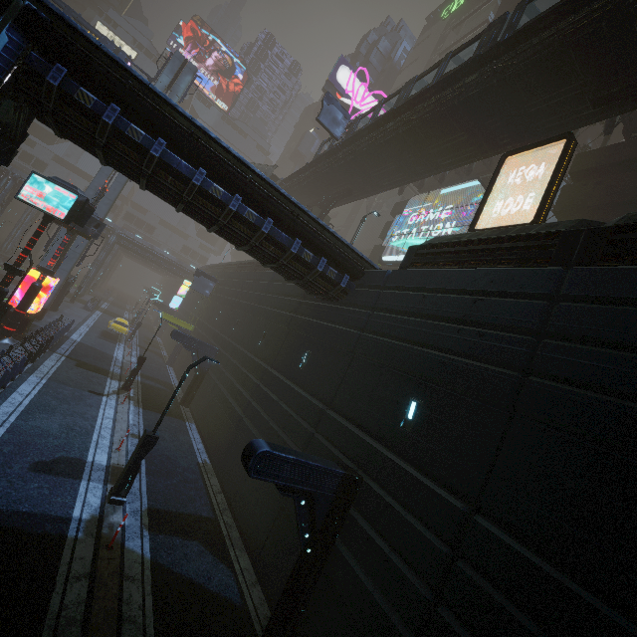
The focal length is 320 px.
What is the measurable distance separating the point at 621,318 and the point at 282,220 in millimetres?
9914

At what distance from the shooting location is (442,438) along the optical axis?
814 centimetres

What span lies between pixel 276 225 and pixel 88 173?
93.1 meters

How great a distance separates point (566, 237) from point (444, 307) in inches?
137

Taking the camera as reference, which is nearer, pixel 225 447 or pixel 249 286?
pixel 225 447

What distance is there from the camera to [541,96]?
1505 centimetres

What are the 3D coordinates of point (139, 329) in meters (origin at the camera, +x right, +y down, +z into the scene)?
(-26.82, 1.72, 47.81)

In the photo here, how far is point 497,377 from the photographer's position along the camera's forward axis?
7.57 m

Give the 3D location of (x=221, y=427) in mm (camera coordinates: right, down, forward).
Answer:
(-5637, 6330, 18500)

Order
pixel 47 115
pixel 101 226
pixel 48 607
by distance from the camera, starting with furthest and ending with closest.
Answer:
pixel 101 226
pixel 47 115
pixel 48 607

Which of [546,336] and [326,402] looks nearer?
[546,336]

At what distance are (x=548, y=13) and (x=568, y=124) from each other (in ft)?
16.3

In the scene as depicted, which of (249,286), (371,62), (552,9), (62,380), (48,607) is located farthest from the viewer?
(371,62)

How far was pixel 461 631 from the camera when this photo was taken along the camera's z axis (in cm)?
598

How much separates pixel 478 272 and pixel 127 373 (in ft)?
84.1

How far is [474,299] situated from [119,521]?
1288 cm

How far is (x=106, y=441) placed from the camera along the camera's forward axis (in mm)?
14305

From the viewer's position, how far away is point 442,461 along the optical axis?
7.88 m

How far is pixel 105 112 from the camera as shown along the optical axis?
29.2 feet

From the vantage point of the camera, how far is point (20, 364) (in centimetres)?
1535

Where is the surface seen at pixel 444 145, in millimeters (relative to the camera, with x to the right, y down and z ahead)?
(8024, -11005, 20297)

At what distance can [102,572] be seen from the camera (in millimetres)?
8203

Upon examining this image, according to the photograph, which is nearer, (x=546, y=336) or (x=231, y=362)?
(x=546, y=336)
